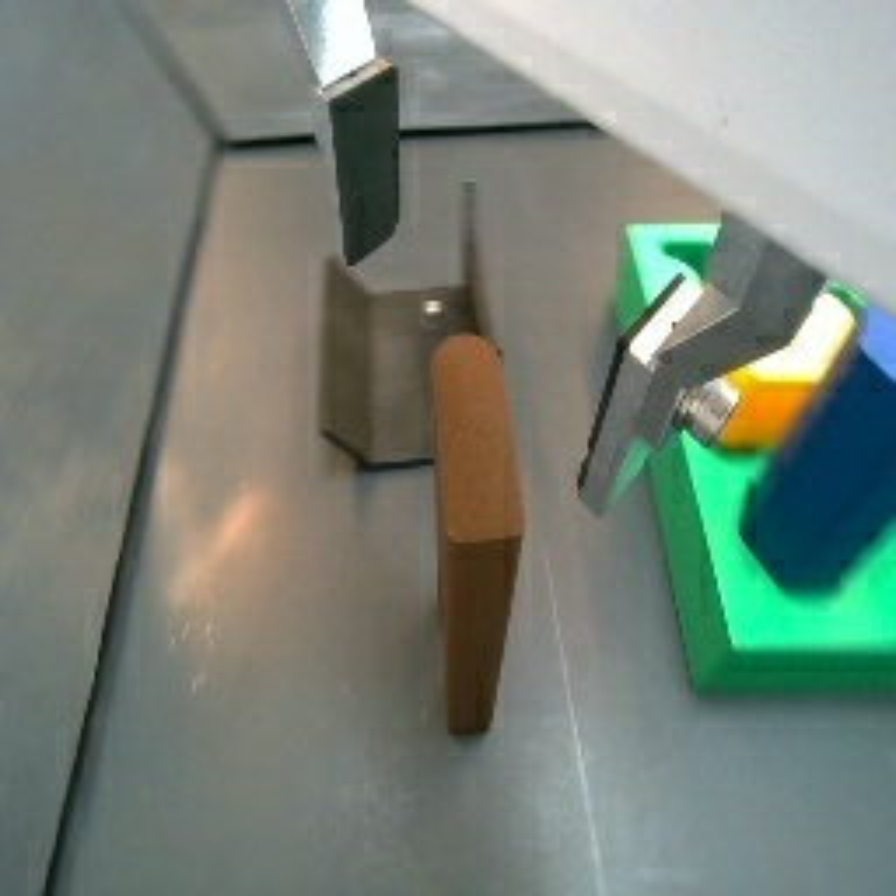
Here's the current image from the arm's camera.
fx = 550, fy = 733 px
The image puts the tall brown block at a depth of 0.168 m.
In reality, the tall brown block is 0.023 m wide.
